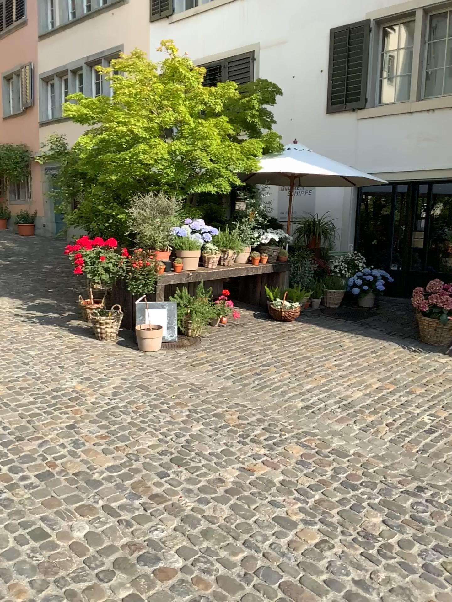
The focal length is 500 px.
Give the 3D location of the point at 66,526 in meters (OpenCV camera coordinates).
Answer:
(-0.74, 1.04, 2.29)

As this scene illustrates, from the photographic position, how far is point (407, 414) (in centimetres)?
396

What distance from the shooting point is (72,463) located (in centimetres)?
284

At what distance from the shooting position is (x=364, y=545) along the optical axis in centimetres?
230

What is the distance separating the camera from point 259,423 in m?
3.58

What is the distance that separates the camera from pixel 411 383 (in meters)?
4.75

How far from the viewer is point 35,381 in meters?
4.09

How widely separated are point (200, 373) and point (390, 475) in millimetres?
2053

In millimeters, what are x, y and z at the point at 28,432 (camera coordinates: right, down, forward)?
(-1262, 849, 3184)

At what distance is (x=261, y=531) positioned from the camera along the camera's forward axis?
92.6 inches

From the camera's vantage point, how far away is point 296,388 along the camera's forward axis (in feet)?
14.4

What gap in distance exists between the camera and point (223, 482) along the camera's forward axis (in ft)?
9.05

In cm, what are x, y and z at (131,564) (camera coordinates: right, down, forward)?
(-40, 110, 208)

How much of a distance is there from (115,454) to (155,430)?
0.40 meters

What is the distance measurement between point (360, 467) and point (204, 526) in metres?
1.12

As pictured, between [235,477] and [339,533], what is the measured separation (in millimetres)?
663

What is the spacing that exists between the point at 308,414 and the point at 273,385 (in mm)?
650
